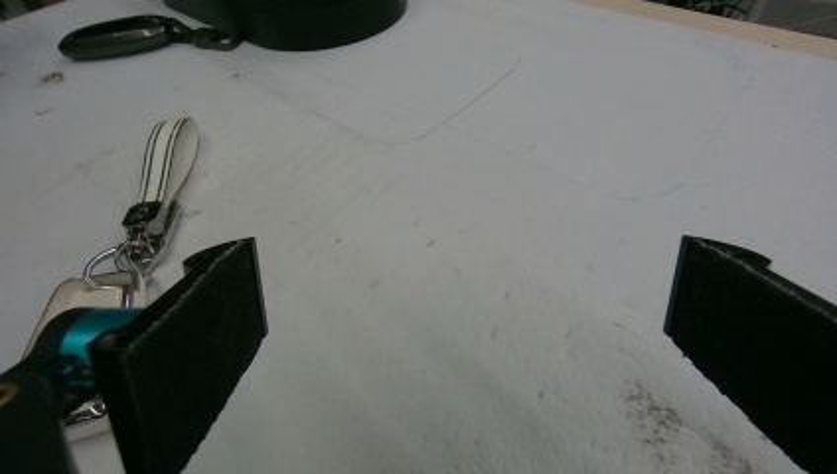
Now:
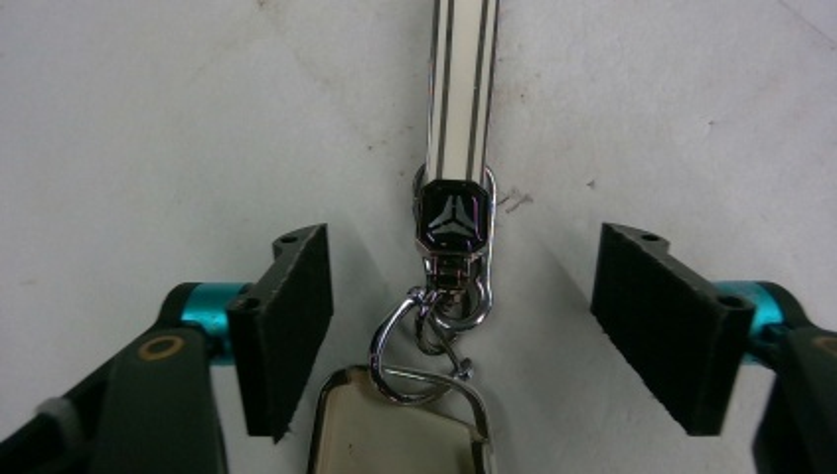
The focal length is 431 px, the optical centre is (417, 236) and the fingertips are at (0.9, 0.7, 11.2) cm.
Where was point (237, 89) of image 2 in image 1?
[56, 200]
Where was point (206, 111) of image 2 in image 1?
[35, 212]
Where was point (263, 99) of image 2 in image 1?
[70, 201]
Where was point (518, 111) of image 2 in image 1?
[202, 181]
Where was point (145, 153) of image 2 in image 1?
out of view
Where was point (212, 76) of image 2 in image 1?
[43, 197]
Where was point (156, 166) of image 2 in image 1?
out of view
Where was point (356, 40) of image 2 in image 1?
[127, 170]
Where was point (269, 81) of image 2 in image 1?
[75, 194]
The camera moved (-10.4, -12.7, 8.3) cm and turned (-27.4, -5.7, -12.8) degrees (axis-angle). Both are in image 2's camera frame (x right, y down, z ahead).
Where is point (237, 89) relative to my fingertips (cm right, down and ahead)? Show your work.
Match in image 1: (56, 200)
Lens distortion: small
With the camera's turn undone = (56, 200) rotated by (27.4, 5.7, 12.8) degrees = (99, -114)
Disparity in y = -114 - 89 = -203 px
Pixels from centre = -114 - 236 = -350 px
Depth = (focal length · move down - pixels from centre · move ahead) / disparity = (431 · (-12.7) - (-350) · 8.3) / (-203) = (-5473.7 - (-2905)) / (-203) = -2568.7 / (-203) = 12.7 cm
Right of the camera = (x - centre x) · depth / focal length = (237 - 417) · 12.7 / 431 = -5.3 cm
Down from the camera = (y - centre y) · depth / focal length = (89 - 236) · 12.7 / 431 = -4.3 cm
From the fingertips = (right, down, depth) - fingertips = (-5.3, -4.3, 12.7) - (0.9, 0.7, 11.2) = (-6.2, -5.0, 1.5) cm
Would the fingertips close on that exact spot? no
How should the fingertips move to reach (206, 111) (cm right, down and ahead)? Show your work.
Match in image 1: (35, 212)
Lens distortion: small
With the camera's turn undone = (35, 212) rotated by (27.4, 5.7, 12.8) degrees = (79, -102)
Disparity in y = -102 - 111 = -213 px
Pixels from centre = -102 - 236 = -338 px
Depth = (focal length · move down - pixels from centre · move ahead) / disparity = (431 · (-12.7) - (-338) · 8.3) / (-213) = (-5473.7 - (-2805.4)) / (-213) = -2668.3 / (-213) = 12.5 cm
Right of the camera = (x - centre x) · depth / focal length = (206 - 417) · 12.5 / 431 = -6.1 cm
Down from the camera = (y - centre y) · depth / focal length = (111 - 236) · 12.5 / 431 = -3.6 cm
From the fingertips = (right, down, depth) - fingertips = (-6.1, -3.6, 12.5) - (0.9, 0.7, 11.2) = (-7.0, -4.3, 1.3) cm
Would the fingertips close on that exact spot? no
